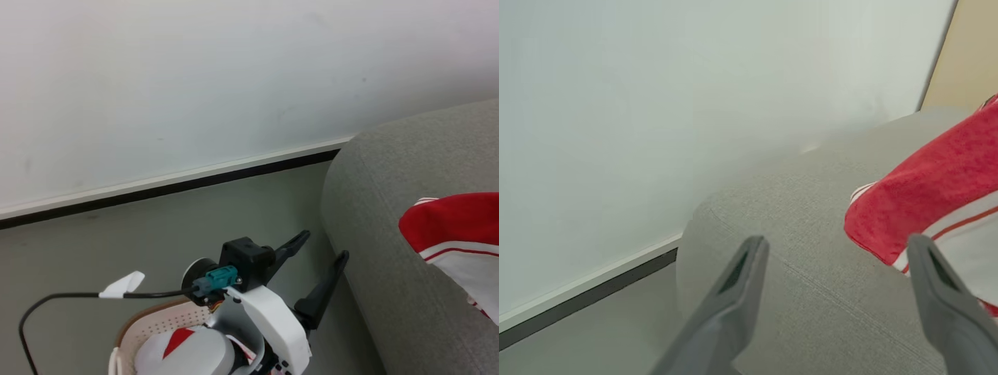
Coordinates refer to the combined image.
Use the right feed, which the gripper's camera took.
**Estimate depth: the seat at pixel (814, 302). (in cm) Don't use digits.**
Forty centimetres

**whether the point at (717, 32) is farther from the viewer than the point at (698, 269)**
Yes

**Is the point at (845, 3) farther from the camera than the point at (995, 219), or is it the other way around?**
The point at (845, 3)

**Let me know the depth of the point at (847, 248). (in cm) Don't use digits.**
Forty-three centimetres

